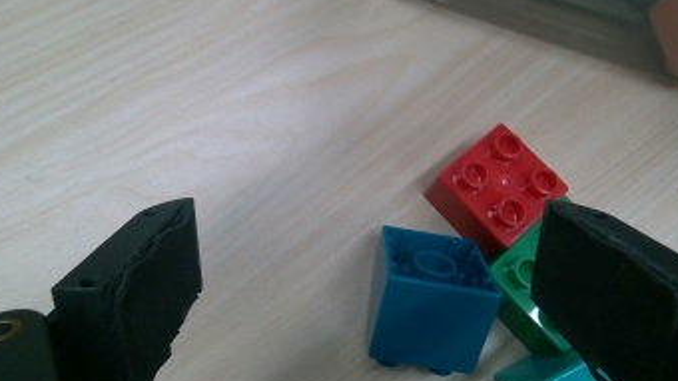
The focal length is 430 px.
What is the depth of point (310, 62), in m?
0.174
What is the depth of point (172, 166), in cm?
15.7
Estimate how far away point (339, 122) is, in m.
0.166
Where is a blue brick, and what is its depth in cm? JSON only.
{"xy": [435, 298], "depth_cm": 11.7}
